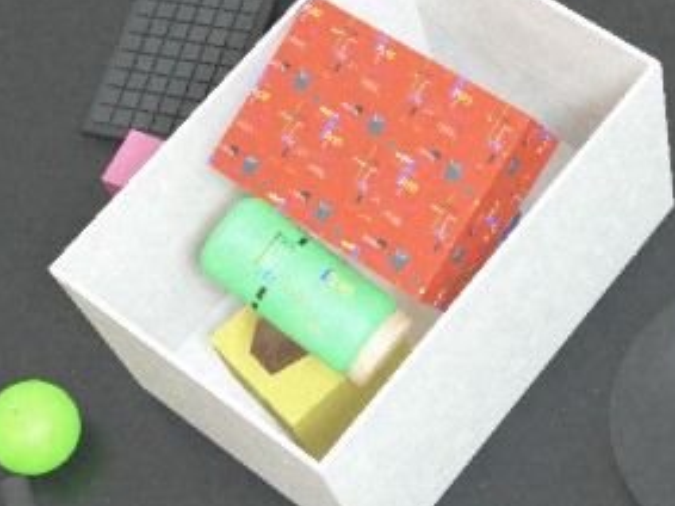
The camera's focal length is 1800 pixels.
(1) Now find how far the box located at 385,153 is from the spot at 94,84. I need it in feet.
Solution: 1.5
(2) Looking at this photo, what's the depth of the box located at 385,153, in feet?
Solution: 4.2
(3) Can you tell how far the spot at 547,304 is from the camera, in feet?
Solution: 4.5
(4) What is the distance between the camera and the spot at 645,27, in feet?
Solution: 5.1
(5) Tell me the distance from the viewpoint to the spot at 308,60. I need it in feet.
Solution: 4.4
(6) what is distance of the spot at 213,1 to the camera
I need it in feet.
Solution: 5.4
(7) Need to know if the spot at 373,383 is further from the camera than the spot at 94,84.
Solution: No.
